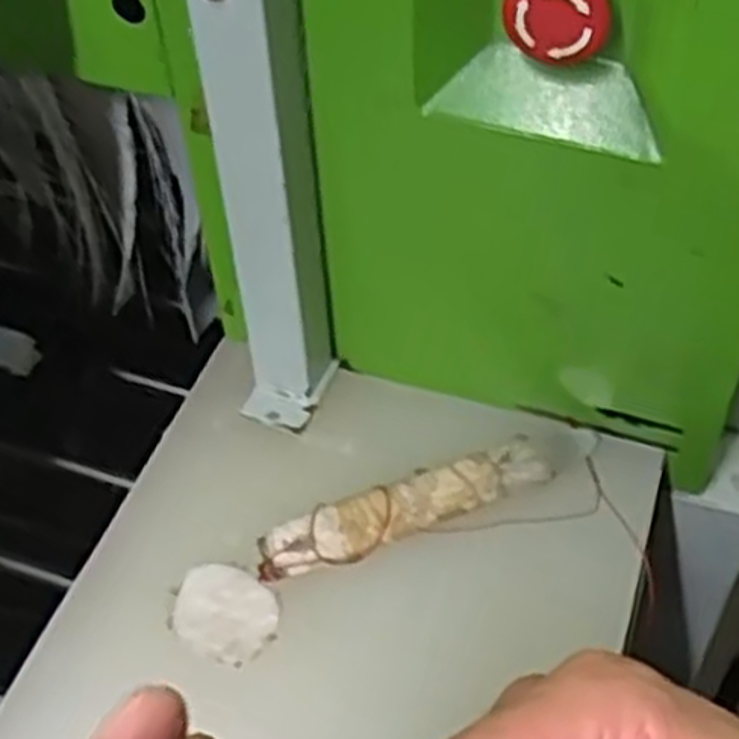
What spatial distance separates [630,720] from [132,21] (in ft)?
1.11

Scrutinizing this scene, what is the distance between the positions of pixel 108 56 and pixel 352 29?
120 millimetres

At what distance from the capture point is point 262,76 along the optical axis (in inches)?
15.97

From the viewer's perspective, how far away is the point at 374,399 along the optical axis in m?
0.55

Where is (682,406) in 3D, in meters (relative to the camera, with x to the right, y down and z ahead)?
(0.145, 0.017, 0.502)

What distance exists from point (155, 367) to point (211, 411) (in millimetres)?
95

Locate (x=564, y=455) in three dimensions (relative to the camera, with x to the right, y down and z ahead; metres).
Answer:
(0.092, 0.041, 0.514)

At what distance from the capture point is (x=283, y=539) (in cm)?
48.7

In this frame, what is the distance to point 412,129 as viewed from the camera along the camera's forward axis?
1.418 ft

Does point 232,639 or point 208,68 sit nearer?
point 208,68

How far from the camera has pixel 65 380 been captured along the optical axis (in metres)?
0.64

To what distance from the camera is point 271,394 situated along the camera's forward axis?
0.54 m

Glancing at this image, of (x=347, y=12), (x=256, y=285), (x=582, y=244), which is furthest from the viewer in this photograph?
(x=256, y=285)

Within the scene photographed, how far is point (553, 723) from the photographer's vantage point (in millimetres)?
229

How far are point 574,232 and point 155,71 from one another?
190mm

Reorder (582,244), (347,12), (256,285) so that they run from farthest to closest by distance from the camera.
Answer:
(256,285), (582,244), (347,12)

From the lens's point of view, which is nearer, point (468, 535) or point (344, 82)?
point (344, 82)

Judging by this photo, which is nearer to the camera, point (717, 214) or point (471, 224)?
point (717, 214)

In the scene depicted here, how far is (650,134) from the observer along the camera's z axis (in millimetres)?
401

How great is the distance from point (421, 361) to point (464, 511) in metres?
0.08

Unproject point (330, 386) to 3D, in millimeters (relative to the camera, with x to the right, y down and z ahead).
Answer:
(-20, 9, 562)

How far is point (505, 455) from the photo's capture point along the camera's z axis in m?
0.51
